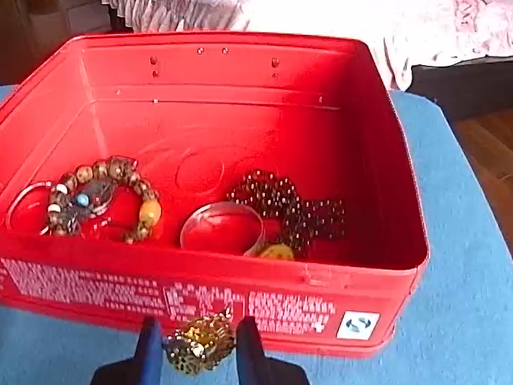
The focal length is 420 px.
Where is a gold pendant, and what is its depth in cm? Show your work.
Pixel: (199, 345)
Edges: (194, 319), (210, 370)
Apparent size = sqrt((210 - 194)^2 + (370 - 319)^2) = 53 px
True size ≈ 1.6 cm
Depth = focal length * true size / apparent size = 420 * 1.6 / 53 = 12.7 cm
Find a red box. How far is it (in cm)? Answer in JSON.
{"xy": [376, 136], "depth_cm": 24.3}
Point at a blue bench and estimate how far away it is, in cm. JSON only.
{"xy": [479, 328], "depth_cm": 18.8}
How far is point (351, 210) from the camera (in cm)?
25.0
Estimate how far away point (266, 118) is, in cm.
33.2
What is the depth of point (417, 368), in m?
0.179
